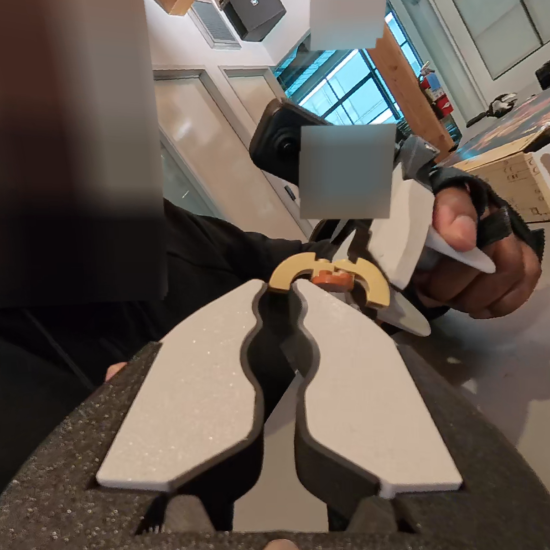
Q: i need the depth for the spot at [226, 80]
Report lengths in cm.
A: 362.1 centimetres, roughly.
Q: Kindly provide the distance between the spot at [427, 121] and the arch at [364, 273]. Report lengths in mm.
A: About 3076 millimetres, straight-line.
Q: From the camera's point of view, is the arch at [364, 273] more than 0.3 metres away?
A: no
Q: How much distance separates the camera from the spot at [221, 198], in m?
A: Approximately 3.000 metres.
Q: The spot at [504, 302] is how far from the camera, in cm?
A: Its depth is about 21.1 centimetres.
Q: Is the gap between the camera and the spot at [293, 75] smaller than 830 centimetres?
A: yes
